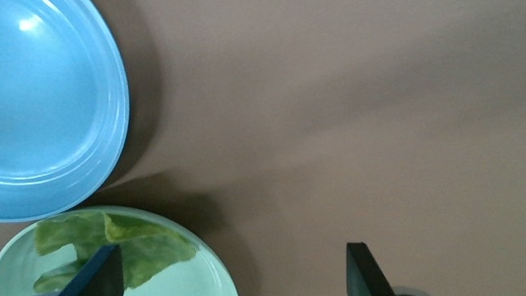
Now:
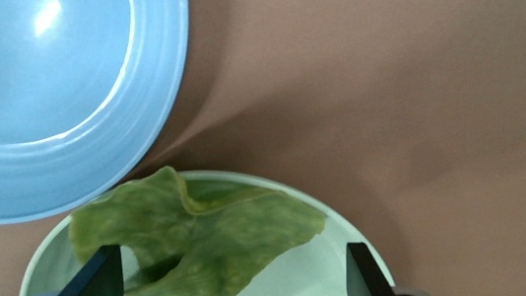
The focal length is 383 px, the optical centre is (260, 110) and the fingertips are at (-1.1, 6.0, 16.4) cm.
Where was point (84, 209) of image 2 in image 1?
[45, 222]
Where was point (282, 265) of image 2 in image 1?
[174, 270]
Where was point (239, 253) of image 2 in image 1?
[145, 259]
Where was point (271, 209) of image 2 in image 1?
[166, 238]
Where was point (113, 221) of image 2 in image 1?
[63, 230]
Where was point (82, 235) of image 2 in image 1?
[41, 236]
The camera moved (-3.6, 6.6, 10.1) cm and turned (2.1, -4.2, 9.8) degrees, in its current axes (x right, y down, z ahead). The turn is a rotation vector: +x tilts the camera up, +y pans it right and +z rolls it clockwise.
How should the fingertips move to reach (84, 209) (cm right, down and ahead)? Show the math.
Match in image 1: (45, 222)
Lens distortion: small
Without the rotation = (45, 222) rotated by (-2.1, 4.2, -9.8) degrees = (100, 265)
Shift in y = 265 - 209 = 56 px
Pixels from centre = 265 - 110 = 155 px
Depth = (focal length · move down - pixels from centre · move ahead) / shift = (383 · 6.6 - 155 · 10.1) / 56 = (2527.8 - 1565.5) / 56 = 962.3 / 56 = 17.2 cm
Right of the camera = (x - centre x) · depth / focal length = (84 - 260) · 17.2 / 383 = -7.9 cm
Down from the camera = (y - centre y) · depth / focal length = (209 - 110) · 17.2 / 383 = 4.4 cm
From the fingertips = (right, down, depth) - fingertips = (-7.9, 4.4, 17.2) - (-1.1, 6.0, 16.4) = (-6.8, -1.6, 0.8) cm
If I closed now, would that point be between the fingertips? no
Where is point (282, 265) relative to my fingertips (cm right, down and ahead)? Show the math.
Match in image 1: (174, 270)
Lens distortion: small
Without the rotation = (174, 270) rotated by (-2.1, 4.2, -9.8) degrees = (231, 295)
Shift in x = 231 - 282 = -51 px
Pixels from centre = 231 - 260 = -29 px
Depth = (focal length · move right - pixels from centre · move ahead) / shift = (383 · (-3.6) - (-29) · 10.1) / (-51) = (-1378.8 - (-292.9)) / (-51) = -1085.9 / (-51) = 21.3 cm
Right of the camera = (x - centre x) · depth / focal length = (282 - 260) · 21.3 / 383 = 1.2 cm
Down from the camera = (y - centre y) · depth / focal length = (265 - 110) · 21.3 / 383 = 8.6 cm
From the fingertips = (right, down, depth) - fingertips = (1.2, 8.6, 21.3) - (-1.1, 6.0, 16.4) = (2.3, 2.6, 4.9) cm
If I closed now, would that point be between the fingertips? no
